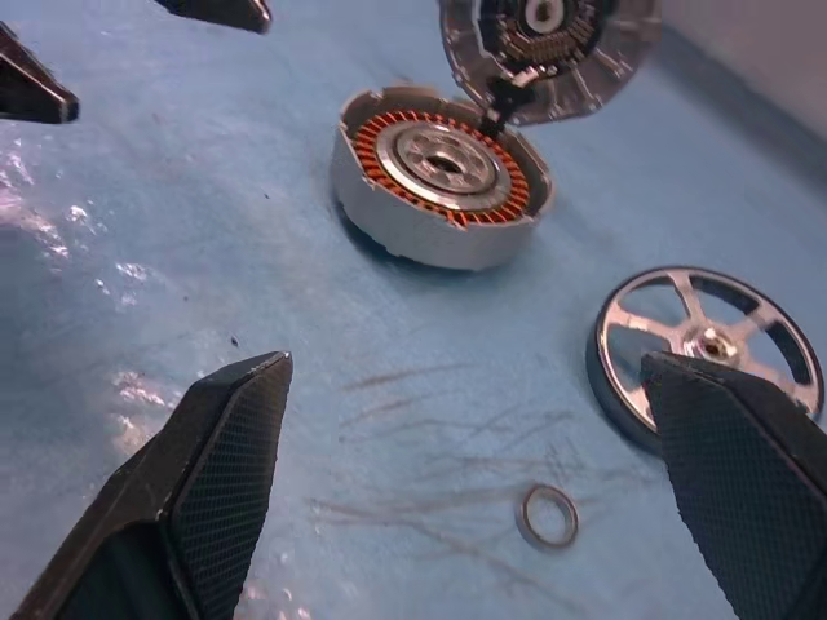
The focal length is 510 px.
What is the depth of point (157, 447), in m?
0.07
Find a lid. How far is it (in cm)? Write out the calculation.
Position in the image: (570, 52)
Edge pixels: (450, 62), (640, 62)
Span in pixels = 640 - 450 = 190 px
True span ≈ 8.1 cm
Depth = focal length * true span / span in pixels = 510 * 8.1 / 190 = 21.7 cm
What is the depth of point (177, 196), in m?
0.19
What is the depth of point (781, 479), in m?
0.06
